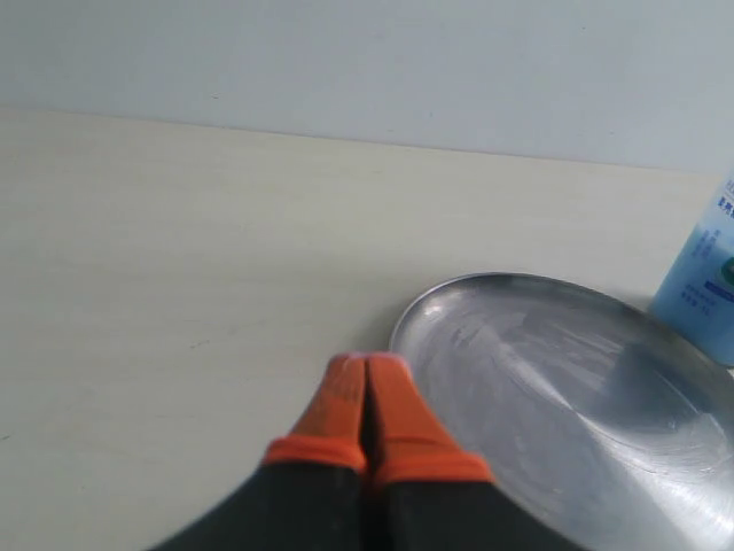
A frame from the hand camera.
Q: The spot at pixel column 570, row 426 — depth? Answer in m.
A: 0.353
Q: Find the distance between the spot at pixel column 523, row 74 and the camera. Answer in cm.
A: 65.9
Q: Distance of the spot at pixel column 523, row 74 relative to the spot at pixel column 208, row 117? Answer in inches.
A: 14.4
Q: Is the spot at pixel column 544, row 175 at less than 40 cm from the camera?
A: no
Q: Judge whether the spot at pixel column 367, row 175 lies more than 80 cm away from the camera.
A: no
